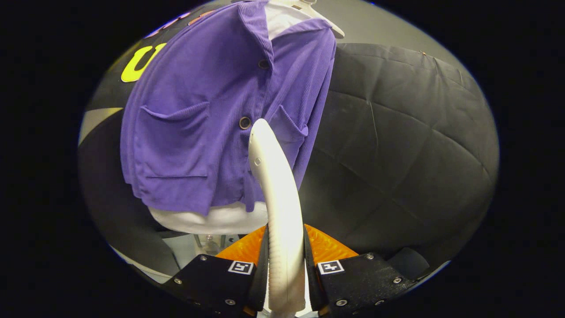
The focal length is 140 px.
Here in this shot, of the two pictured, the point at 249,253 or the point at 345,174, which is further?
the point at 345,174

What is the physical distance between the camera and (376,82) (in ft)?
1.58

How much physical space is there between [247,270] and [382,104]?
71.3cm

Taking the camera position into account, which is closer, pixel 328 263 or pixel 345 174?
pixel 328 263

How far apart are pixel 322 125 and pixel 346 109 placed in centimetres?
15.7

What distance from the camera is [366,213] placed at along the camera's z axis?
498 mm

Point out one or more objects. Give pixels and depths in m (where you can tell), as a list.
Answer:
- garment steamer (276, 185): 0.125 m
- white hanger (338, 32)
- dark button (245, 123)
- white form (216, 221)
- purple short-sleeved shirt (198, 115)

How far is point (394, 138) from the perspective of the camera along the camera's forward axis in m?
0.44

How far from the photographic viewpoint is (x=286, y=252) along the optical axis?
8.9 centimetres

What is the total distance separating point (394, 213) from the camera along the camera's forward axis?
0.41m

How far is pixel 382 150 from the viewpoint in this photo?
481mm

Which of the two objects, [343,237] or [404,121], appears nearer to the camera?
[404,121]

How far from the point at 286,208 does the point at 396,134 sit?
566 millimetres

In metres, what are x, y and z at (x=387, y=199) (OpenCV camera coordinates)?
(0.389, 0.152, 0.441)

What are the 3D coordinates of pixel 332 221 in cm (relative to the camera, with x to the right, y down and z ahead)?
(21.4, 30.2, 59.8)

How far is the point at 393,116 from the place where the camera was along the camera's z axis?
1.456 feet

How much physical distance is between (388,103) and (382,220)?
559 millimetres

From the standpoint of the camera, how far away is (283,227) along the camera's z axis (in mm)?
106
